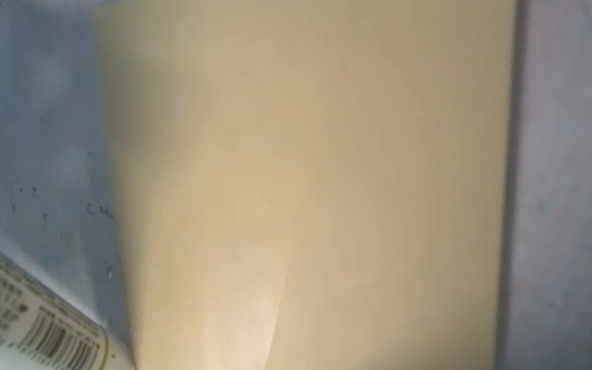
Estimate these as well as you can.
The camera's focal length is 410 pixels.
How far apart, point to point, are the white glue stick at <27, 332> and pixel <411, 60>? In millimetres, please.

Approximately 102 mm.

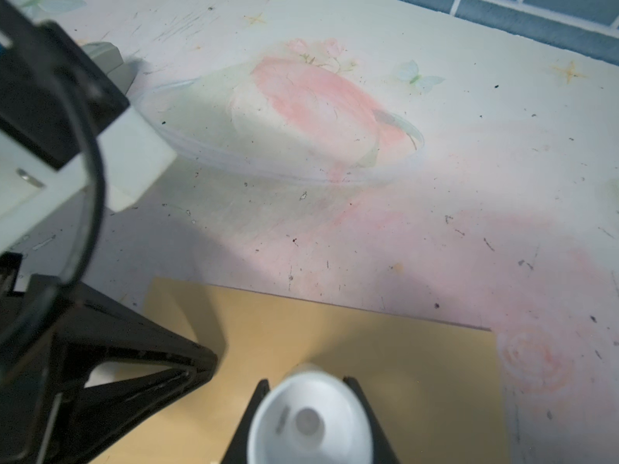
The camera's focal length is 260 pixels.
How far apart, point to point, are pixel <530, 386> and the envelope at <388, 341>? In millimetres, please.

Approximately 81 mm.

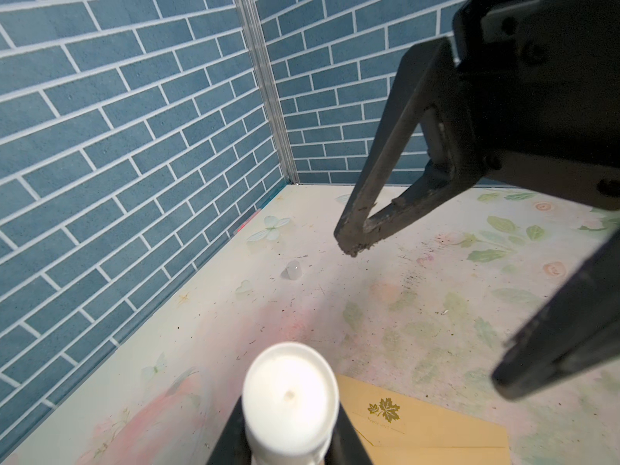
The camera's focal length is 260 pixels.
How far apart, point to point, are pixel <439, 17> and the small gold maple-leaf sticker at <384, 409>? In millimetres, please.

Approximately 604 mm.

